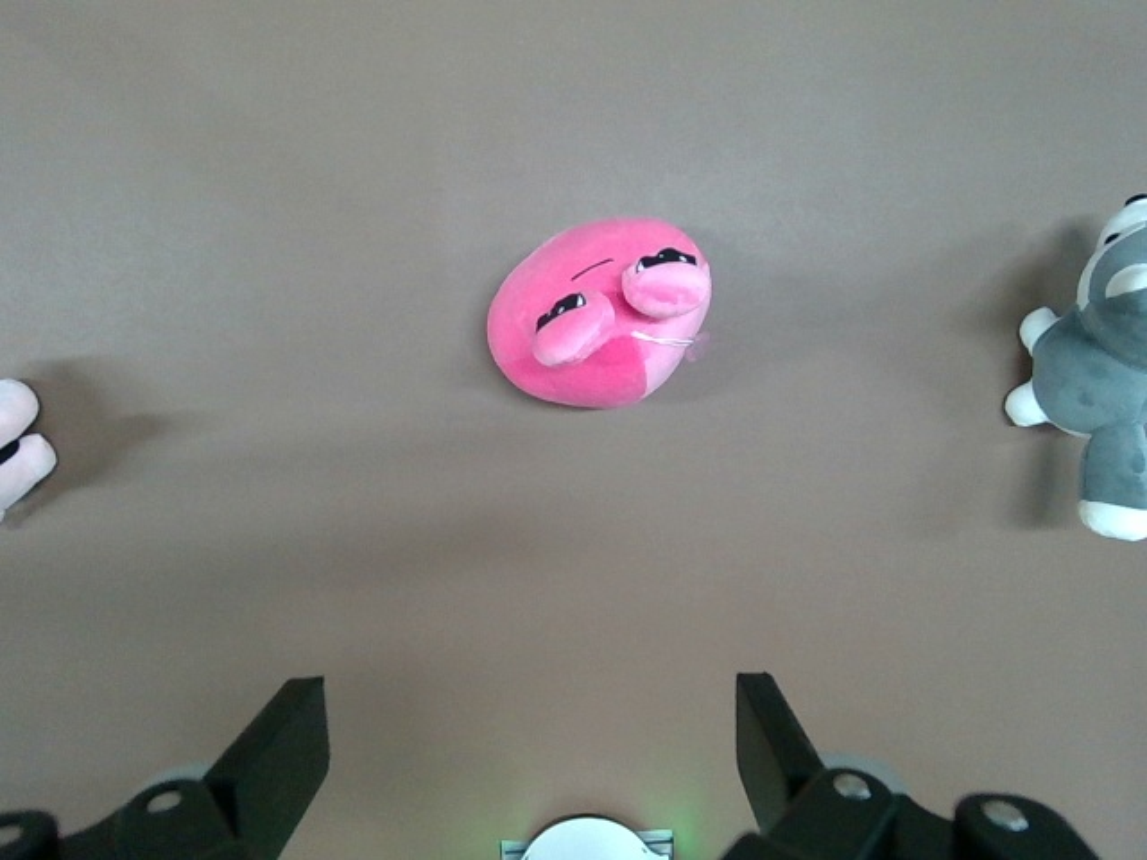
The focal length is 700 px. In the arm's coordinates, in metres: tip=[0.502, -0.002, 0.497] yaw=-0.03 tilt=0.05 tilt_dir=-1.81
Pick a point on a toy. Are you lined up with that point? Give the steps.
Toy: pixel (599, 314)
Where the gripper would land: (566, 409)
Offset right in the picture ≈ 0.026 m
Offset up in the picture ≈ 0.088 m
Picture right, in the arm's axes = (cos(yaw), sin(yaw)) = (cos(-0.03), sin(-0.03)) = (1.000, -0.030)
Picture up, in the arm's axes = (-sin(yaw), cos(yaw)) = (0.030, 1.000)
Move = offset right * picture right + offset up * picture up = 0.026 * (1.000, -0.030) + 0.088 * (0.030, 1.000) = (0.029, 0.087) m
Goal = tip + move = (0.502, -0.002) + (0.029, 0.087) = (0.531, 0.085) m
Length of the move = sqrt(0.029^2 + 0.087^2) = 0.092 m
Lined up (within 0.02 m)? 0.092 >= 0.02, so no
